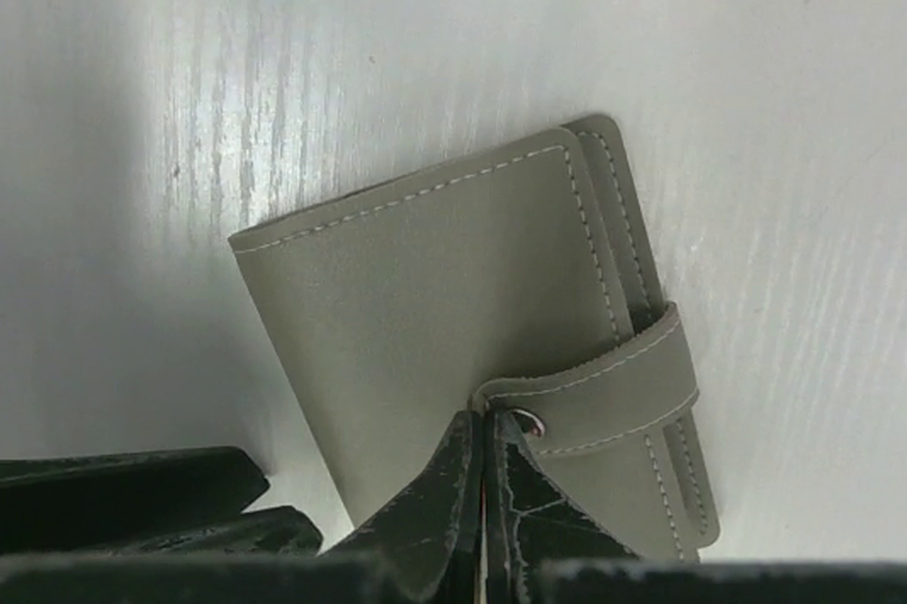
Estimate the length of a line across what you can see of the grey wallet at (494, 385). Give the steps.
Real size ≈ 8.5 cm
Edge pixels: (320, 443), (681, 323)
Size in pixels = √((681 - 320)² + (443 - 323)²) = 380 px
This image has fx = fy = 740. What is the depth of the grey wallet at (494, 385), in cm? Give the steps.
Distance from the camera = focal length · real size / size in pixels = 740 · 8.5 / 380 = 16.6 cm
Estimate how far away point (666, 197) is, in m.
0.154
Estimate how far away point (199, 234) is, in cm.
15.8
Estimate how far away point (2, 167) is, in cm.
15.3
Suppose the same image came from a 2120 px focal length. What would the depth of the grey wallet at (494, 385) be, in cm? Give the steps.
Distance from the camera = focal length · real size / size in pixels = 2120 · 8.5 / 380 = 47.4 cm
